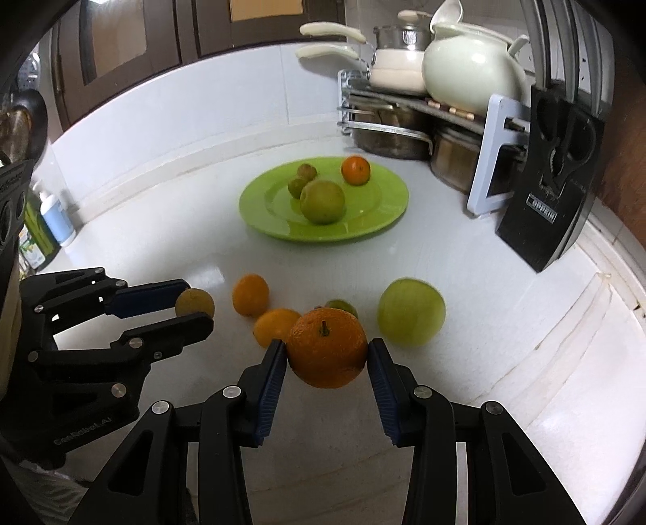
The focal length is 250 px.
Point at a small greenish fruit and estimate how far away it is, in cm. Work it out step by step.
Pixel: (411, 312)
Edge pixels: (391, 341), (429, 284)
Size in the image = sqrt((429 - 391)**2 + (341 - 284)**2) = 69 px
Real size ~ 4.5 cm
Distance = focal length * real size / size in the image = 250 * 4.5 / 69 = 16.3 cm
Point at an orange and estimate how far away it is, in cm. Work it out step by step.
Pixel: (326, 341)
Edge pixels: (286, 347), (367, 347)
Size in the image = 367 - 286 = 81 px
Real size ~ 3.6 cm
Distance = focal length * real size / size in the image = 250 * 3.6 / 81 = 11.1 cm
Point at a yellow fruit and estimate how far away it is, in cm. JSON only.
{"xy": [194, 299], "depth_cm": 12.7}
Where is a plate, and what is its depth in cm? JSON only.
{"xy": [373, 204], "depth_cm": 29.4}
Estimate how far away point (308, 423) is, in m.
0.143
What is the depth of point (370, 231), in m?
0.243
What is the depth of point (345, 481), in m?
0.114
